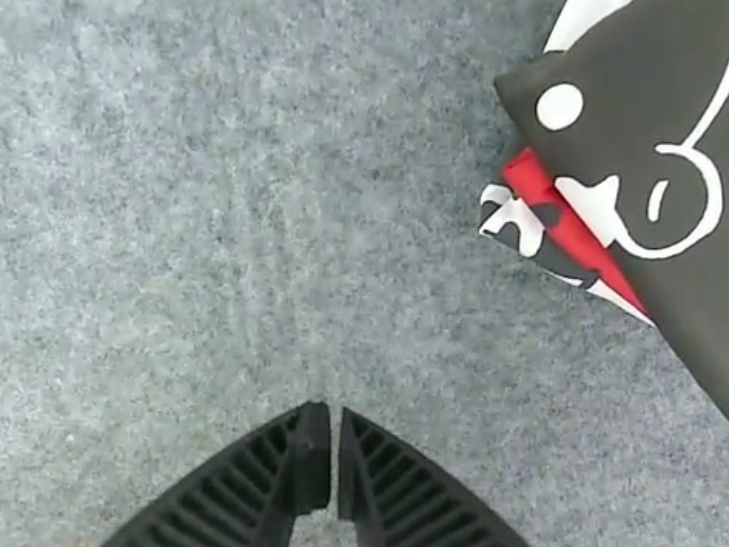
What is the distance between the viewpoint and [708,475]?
0.854ft

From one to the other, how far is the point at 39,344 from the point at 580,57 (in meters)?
0.19

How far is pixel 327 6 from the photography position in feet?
0.73

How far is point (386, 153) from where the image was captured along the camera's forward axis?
232 mm

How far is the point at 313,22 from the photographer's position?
0.731ft

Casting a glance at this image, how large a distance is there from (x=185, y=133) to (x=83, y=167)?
0.04 meters

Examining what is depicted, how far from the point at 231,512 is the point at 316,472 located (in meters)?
0.02

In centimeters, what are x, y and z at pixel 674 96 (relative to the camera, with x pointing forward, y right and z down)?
(16.9, 7.3, -4.2)

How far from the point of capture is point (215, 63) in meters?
0.22

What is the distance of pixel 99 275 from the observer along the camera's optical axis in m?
0.23

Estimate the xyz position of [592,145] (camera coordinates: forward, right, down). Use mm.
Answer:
(174, 56, -31)

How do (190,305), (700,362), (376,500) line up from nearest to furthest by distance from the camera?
1. (376,500)
2. (700,362)
3. (190,305)

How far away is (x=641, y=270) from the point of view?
0.18 meters

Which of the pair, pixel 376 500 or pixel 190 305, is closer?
pixel 376 500

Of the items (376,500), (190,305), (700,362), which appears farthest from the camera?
(190,305)

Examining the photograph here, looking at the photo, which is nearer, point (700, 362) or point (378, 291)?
point (700, 362)

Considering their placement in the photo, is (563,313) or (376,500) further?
(563,313)

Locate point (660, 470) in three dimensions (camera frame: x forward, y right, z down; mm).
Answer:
(259, 110, 73)

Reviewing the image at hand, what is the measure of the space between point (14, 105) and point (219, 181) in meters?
0.07

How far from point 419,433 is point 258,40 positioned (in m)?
0.14

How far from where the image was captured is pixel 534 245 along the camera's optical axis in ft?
0.68

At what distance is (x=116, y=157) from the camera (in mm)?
227

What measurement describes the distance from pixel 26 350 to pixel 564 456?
0.19m
